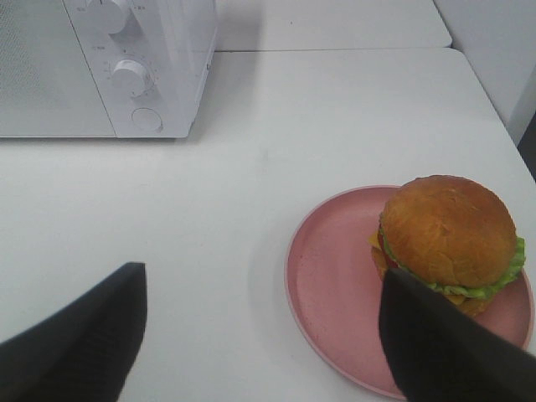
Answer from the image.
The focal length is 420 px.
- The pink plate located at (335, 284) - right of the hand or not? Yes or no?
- Yes
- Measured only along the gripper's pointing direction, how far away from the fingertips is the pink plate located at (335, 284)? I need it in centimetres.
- ~22.8 cm
